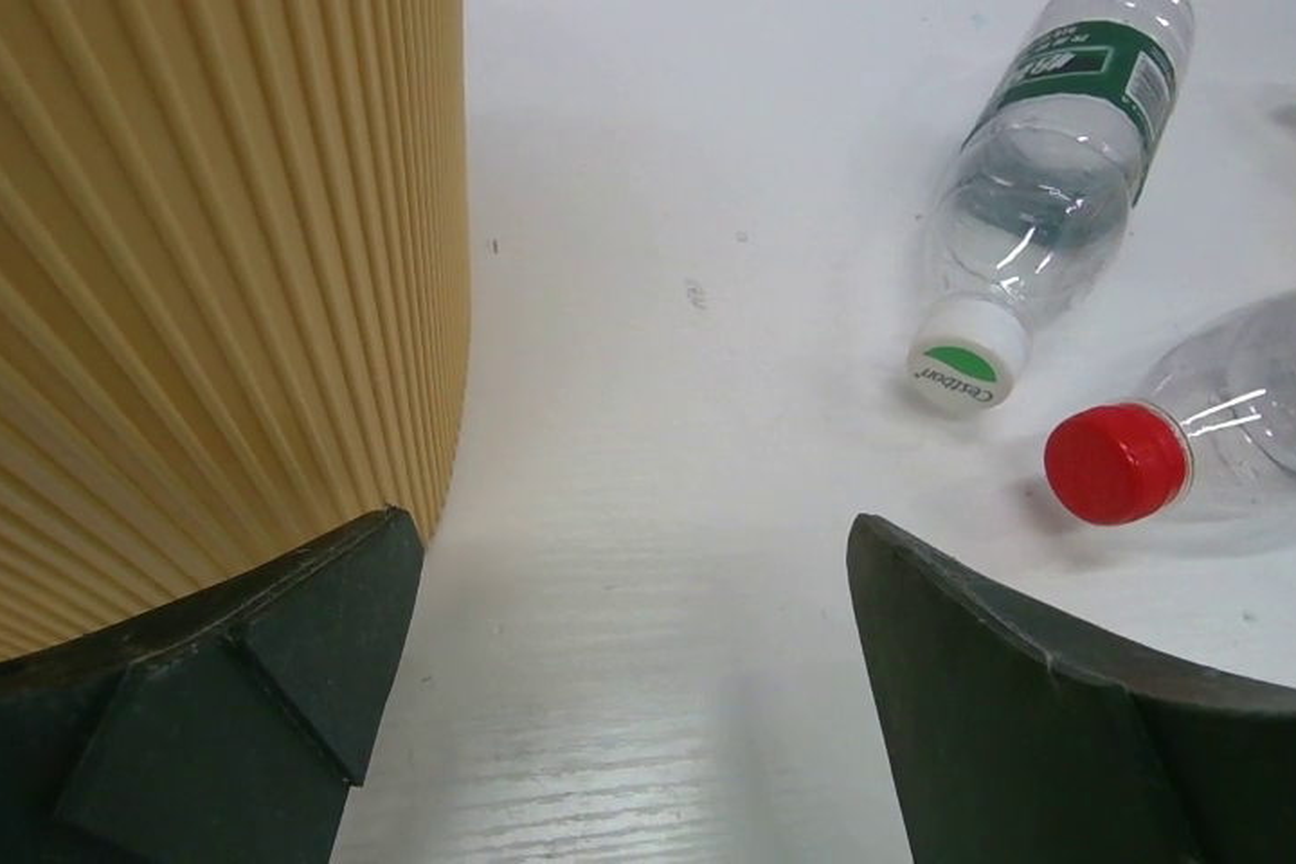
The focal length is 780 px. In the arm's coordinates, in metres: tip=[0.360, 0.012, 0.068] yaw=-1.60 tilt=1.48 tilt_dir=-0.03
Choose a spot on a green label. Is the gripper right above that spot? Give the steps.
Green label: pixel (1091, 58)
Where the gripper would land: (614, 645)
Offset right in the picture ≈ 0.158 m
Offset up in the picture ≈ 0.198 m
Picture right, in the arm's axes = (cos(yaw), sin(yaw)) = (cos(-1.60), sin(-1.60)) = (-0.029, -1.000)
Picture up, in the arm's axes = (-sin(yaw), cos(yaw)) = (1.000, -0.029)
Move = offset right · picture right + offset up · picture up = 0.158 · (-0.029, -1.000) + 0.198 · (1.000, -0.029) = (0.193, -0.164) m
New position = tip + move = (0.360, 0.012) + (0.193, -0.164) = (0.553, -0.152) m
Distance to move = √(0.193² + (-0.164)²) = 0.253 m
Lined up (within 0.02 m)? 0.253 ≥ 0.02, so no
